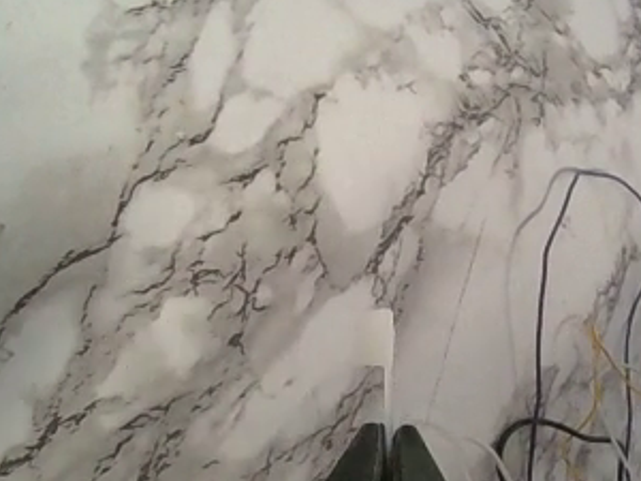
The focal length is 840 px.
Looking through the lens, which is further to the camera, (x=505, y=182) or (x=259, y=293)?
(x=505, y=182)

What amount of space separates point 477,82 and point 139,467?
0.678 feet

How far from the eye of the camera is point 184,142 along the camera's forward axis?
0.197 meters

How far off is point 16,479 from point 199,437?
4.6 centimetres

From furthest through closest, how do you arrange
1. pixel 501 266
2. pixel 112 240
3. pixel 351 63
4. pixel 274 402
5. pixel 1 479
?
pixel 501 266 → pixel 351 63 → pixel 274 402 → pixel 112 240 → pixel 1 479

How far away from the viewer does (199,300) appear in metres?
0.194

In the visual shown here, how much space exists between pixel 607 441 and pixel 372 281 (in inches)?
8.30

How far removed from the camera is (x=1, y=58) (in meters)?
0.163

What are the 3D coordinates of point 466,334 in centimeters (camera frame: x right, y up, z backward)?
(5.2, -3.4, -29.4)

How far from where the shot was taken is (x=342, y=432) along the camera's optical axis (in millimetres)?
230

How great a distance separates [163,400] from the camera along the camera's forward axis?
0.595 ft

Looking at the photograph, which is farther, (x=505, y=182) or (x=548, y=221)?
(x=548, y=221)

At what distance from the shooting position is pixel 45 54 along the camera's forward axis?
171mm

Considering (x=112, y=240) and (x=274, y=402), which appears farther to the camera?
(x=274, y=402)

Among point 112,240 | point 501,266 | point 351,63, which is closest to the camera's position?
point 112,240

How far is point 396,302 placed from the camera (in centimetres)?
25.9

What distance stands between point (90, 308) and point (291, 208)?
0.070 m

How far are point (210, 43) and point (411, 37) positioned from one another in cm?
9.7

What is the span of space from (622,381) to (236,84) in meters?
0.300

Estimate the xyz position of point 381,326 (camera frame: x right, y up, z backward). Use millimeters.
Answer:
(19, -26, -251)

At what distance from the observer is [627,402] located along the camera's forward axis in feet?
1.398

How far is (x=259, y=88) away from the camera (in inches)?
8.66

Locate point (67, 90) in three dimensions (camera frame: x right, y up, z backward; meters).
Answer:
(-0.049, 0.029, -0.173)
